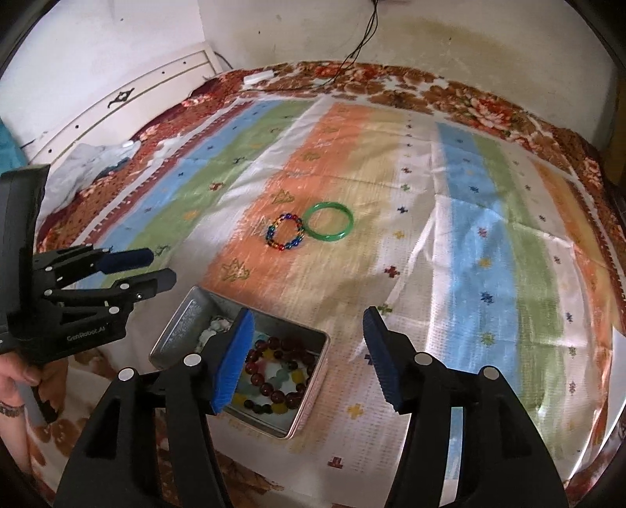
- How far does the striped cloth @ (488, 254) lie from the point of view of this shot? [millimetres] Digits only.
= 288
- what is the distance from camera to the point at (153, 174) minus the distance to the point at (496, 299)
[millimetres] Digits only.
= 240
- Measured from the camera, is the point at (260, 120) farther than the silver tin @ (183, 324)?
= Yes
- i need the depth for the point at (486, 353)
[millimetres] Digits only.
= 208
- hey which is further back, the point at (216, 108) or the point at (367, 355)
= point at (216, 108)
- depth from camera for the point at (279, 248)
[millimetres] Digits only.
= 315
